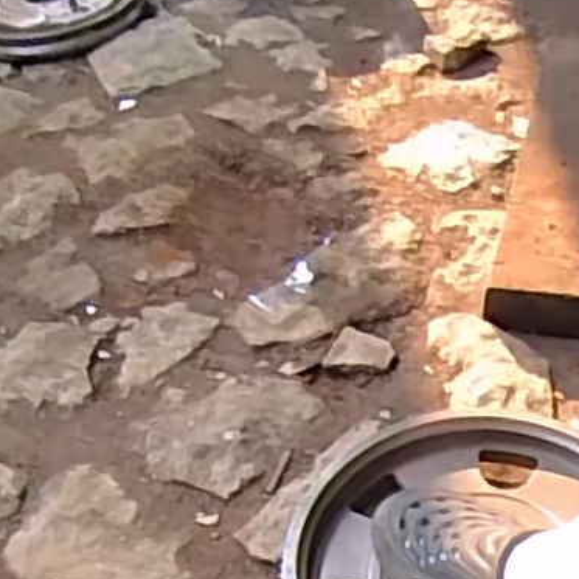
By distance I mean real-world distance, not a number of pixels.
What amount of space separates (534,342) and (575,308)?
2.23 inches

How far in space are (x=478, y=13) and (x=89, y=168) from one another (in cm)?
65.8

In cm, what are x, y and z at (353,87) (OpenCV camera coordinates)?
(9.2, -28.4, 142.9)

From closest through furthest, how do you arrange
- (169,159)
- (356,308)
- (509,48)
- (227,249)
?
(356,308) < (227,249) < (169,159) < (509,48)

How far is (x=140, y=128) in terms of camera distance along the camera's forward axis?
1.39 m

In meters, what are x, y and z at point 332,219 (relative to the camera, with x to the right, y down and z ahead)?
(0.054, -0.084, 1.205)

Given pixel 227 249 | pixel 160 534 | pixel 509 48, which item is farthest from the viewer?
pixel 509 48

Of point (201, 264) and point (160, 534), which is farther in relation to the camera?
point (201, 264)

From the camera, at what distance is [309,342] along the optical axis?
1.05 metres

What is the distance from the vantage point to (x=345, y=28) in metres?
1.57

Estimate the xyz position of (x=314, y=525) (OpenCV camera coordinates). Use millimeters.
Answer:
(20, 193, 787)

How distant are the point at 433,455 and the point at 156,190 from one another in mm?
593

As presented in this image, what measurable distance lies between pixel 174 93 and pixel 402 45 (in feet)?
1.12

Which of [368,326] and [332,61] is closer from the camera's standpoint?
[368,326]

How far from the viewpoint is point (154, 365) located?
3.389 feet

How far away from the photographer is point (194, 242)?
1195 millimetres

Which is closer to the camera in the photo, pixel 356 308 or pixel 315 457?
pixel 315 457

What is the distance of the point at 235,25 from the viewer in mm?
1589

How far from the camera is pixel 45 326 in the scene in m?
1.09

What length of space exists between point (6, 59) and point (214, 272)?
59.6 centimetres

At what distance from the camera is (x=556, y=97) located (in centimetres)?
114.1

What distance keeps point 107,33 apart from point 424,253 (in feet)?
2.34

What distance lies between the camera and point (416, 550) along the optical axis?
70.4cm
